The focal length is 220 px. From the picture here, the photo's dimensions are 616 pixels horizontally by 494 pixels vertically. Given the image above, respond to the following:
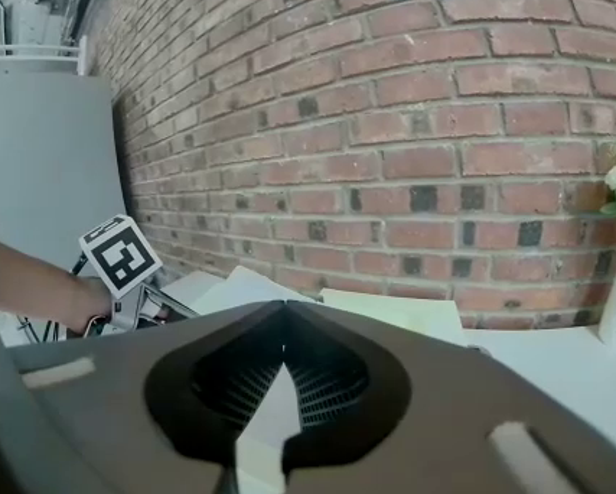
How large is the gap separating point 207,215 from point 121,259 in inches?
15.76

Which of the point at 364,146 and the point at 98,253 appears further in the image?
the point at 364,146

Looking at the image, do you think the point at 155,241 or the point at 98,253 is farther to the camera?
the point at 155,241

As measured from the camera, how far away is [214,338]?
0.224 feet

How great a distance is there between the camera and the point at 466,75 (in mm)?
221

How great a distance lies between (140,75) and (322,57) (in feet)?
2.376

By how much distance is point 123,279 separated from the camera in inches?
7.44

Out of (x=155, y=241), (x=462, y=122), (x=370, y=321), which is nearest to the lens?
(x=370, y=321)

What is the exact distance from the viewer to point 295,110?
1.146 feet

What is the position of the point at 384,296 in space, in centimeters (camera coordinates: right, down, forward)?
(13.9, 9.3, 39.8)

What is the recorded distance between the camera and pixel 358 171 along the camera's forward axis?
1.150 ft

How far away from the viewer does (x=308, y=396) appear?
0.091 metres

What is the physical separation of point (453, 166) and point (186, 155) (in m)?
0.626

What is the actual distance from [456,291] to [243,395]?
40.0 centimetres

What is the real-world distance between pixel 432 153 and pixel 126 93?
1.083 m

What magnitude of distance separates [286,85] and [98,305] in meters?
0.445

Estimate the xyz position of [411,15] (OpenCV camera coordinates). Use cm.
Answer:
(17.5, -34.2, 20.5)

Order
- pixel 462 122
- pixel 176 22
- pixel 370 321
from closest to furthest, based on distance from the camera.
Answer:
pixel 370 321
pixel 462 122
pixel 176 22

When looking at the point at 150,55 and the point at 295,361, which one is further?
the point at 150,55

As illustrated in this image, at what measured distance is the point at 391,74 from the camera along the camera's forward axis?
0.263m

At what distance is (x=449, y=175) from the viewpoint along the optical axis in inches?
11.61

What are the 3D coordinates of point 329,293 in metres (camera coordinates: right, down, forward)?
(0.042, 0.092, 0.434)

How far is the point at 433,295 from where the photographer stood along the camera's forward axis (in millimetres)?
380
